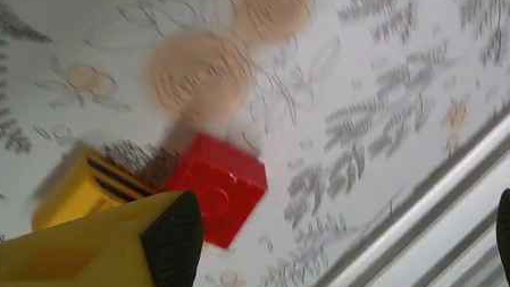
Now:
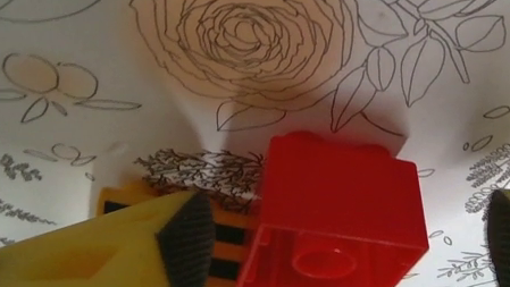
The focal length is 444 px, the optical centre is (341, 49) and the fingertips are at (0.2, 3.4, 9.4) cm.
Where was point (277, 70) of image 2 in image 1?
[210, 100]
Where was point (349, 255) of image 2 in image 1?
[226, 196]
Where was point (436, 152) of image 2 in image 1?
[274, 166]
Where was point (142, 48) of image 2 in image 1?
[150, 74]
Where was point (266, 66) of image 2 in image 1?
[205, 96]
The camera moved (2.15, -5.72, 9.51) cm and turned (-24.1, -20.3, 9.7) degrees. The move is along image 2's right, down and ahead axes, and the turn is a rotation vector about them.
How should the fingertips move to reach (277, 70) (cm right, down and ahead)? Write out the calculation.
Match in image 1: (210, 100)
Lens distortion: small
With the camera's turn undone = (210, 100) rotated by (24.1, 20.3, -9.7) degrees = (365, -83)
Disparity in y = -83 − 70 = -153 px
Pixels from centre = -83 − 49 = -132 px
Depth = (focal length × move down − pixels from centre × move ahead) / disparity = (444 × (-5.72) − (-132) × 9.51) / (-153) = (-2539.68 − (-1255.32)) / (-153) = -1284.36 / (-153) = 8.4 cm
Right of the camera = (x − centre x) × depth / focal length = (277 − 341) × 8.4 / 444 = -1.2 cm
Down from the camera = (y − centre y) × depth / focal length = (70 − 49) × 8.4 / 444 = 0.4 cm
Offset = (right, down, depth) − fingertips = (-1.2, 0.4, 8.4) − (0.2, 3.4, 9.4) = (-1.4, -3.0, -1.0) cm
Between the fingers? no
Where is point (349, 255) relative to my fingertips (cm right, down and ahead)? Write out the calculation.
Match in image 1: (226, 196)
Lens distortion: small
With the camera's turn undone = (226, 196) rotated by (24.1, 20.3, -9.7) degrees = (398, 5)
Disparity in y = 5 − 255 = -250 px
Pixels from centre = 5 − 49 = -44 px
Depth = (focal length × move down − pixels from centre × move ahead) / disparity = (444 × (-5.72) − (-44) × 9.51) / (-250) = (-2539.68 − (-418.44)) / (-250) = -2121.24 / (-250) = 8.5 cm
Right of the camera = (x − centre x) × depth / focal length = (349 − 341) × 8.5 / 444 = 0.2 cm
Down from the camera = (y − centre y) × depth / focal length = (255 − 49) × 8.5 / 444 = 3.9 cm
Offset = (right, down, depth) − fingertips = (0.2, 3.9, 8.5) − (0.2, 3.4, 9.4) = (0.0, 0.5, -0.9) cm
Between the fingers? yes
